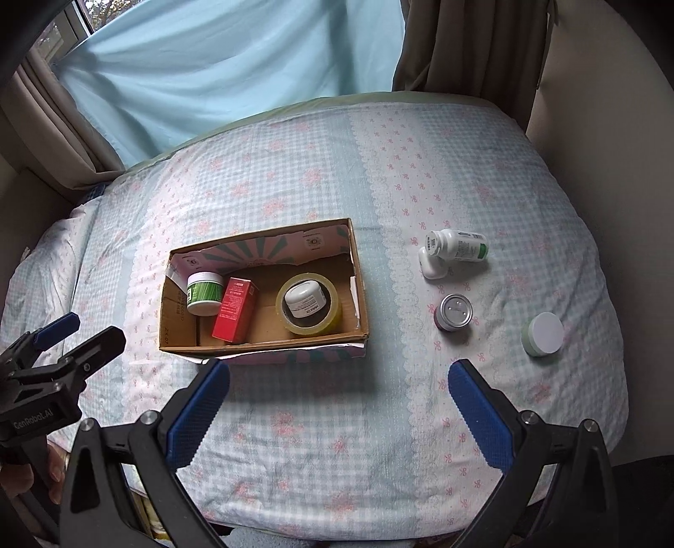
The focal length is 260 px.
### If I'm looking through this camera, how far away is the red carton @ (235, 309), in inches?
Approx. 15.3 inches

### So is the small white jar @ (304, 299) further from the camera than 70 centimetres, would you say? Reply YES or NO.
NO

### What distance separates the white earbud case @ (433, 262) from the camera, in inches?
Approx. 15.7 inches

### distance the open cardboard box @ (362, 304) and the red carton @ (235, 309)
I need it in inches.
Approx. 8.2 inches

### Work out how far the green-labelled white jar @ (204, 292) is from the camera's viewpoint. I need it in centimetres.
Approx. 37.9 centimetres

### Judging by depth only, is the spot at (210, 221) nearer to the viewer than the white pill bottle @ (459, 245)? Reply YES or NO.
NO

